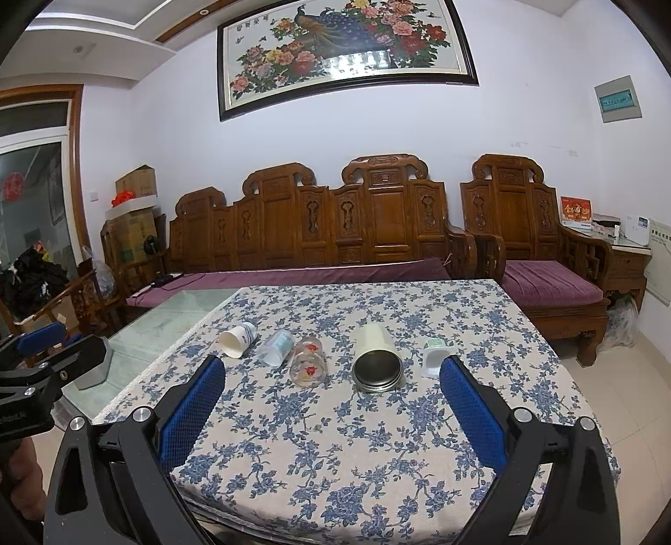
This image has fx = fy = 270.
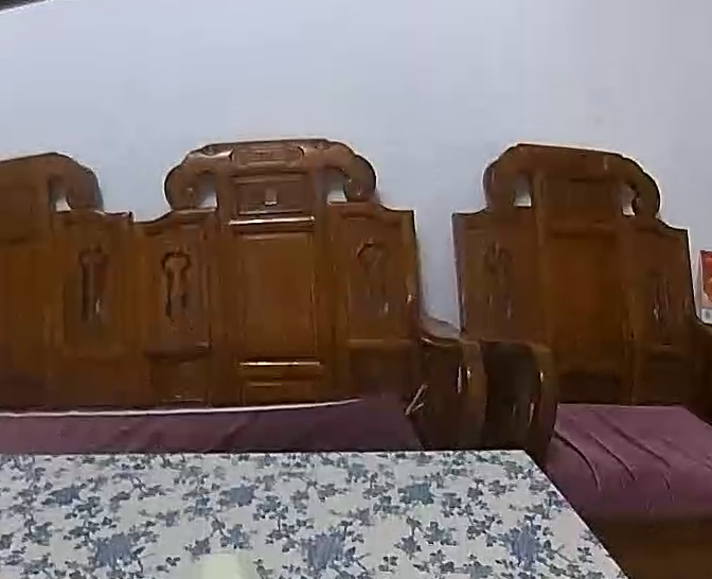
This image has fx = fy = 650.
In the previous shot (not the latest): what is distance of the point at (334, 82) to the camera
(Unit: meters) 1.41 meters.
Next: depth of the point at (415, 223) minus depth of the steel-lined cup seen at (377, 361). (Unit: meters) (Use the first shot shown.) That's about 1.04 meters.
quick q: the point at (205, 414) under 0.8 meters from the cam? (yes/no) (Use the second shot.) no
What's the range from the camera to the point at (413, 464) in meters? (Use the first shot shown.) The point at (413, 464) sits about 0.28 meters away.
